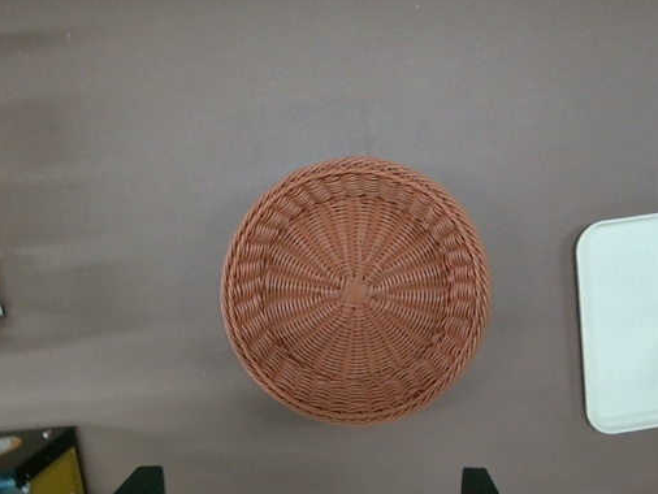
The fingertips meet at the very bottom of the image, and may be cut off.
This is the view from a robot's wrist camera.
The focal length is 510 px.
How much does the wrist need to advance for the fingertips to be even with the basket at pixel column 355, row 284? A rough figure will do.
44 cm
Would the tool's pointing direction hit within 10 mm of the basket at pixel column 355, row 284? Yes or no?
No
